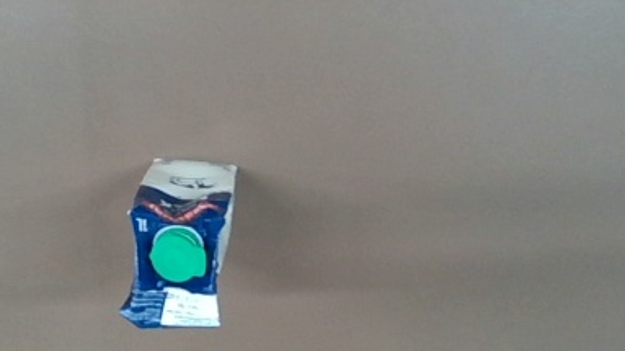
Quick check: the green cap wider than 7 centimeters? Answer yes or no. No
